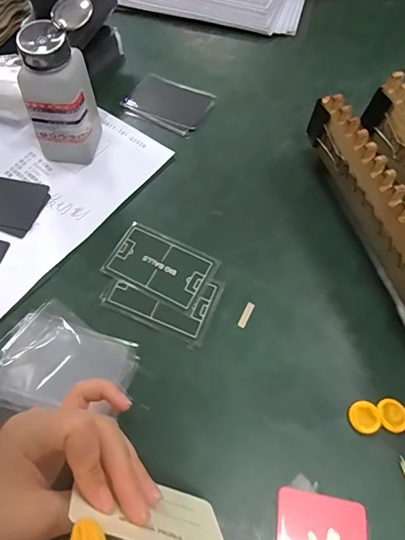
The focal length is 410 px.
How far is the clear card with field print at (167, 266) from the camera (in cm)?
36.0
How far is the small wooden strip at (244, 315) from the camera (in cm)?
33.4
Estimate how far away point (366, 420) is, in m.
0.287
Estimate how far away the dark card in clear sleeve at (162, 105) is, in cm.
46.1
